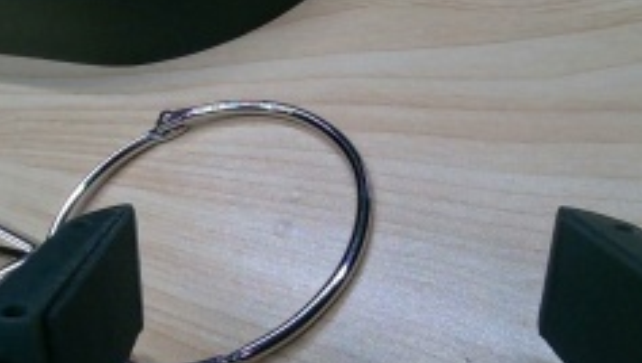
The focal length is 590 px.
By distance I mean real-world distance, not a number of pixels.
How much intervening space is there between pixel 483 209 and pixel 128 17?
12.7 cm

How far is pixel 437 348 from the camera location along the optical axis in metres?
0.121

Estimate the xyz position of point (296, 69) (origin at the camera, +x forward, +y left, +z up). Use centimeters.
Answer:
(18.6, 0.8, 3.5)

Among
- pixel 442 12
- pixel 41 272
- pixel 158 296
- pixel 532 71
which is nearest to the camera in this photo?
pixel 41 272

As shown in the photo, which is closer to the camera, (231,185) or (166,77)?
(231,185)

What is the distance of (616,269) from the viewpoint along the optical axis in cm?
8.0

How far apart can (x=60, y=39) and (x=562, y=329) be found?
0.621 feet

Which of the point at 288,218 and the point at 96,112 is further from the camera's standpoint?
the point at 96,112

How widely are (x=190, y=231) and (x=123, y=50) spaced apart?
8.3 cm

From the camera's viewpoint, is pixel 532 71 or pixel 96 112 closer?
pixel 532 71

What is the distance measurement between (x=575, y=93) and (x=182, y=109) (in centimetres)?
10.9

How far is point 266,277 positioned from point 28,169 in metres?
0.097

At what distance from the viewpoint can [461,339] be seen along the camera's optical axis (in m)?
0.121

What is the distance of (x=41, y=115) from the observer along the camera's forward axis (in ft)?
0.663

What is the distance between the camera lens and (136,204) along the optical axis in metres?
0.165

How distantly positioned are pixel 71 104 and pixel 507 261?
0.153m

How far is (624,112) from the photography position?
14.8cm

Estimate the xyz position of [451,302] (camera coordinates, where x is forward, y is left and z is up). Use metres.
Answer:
(0.126, -0.028, -0.026)

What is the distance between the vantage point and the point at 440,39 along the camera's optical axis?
17.9cm

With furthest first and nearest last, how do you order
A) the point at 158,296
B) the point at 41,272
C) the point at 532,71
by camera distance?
the point at 532,71 > the point at 158,296 > the point at 41,272

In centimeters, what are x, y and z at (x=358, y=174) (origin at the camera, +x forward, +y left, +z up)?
(15.0, -0.9, 0.1)

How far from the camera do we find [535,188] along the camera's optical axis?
0.459 ft

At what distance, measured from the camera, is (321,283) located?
13.6 centimetres
